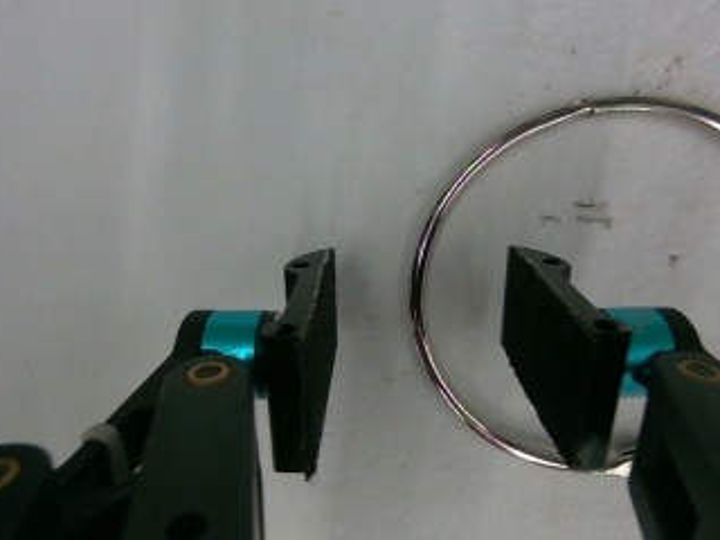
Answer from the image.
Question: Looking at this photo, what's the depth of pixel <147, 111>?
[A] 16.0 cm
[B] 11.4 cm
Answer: B

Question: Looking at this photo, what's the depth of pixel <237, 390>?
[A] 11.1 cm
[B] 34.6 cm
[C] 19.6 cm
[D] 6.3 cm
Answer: D

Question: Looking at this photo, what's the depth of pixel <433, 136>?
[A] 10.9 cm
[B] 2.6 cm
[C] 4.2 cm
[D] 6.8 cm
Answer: A

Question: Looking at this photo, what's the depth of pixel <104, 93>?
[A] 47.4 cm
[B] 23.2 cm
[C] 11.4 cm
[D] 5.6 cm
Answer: C

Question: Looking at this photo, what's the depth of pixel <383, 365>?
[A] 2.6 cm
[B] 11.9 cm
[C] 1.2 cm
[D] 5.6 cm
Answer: B

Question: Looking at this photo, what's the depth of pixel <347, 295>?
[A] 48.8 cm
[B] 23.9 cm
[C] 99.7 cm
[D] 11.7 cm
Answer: D

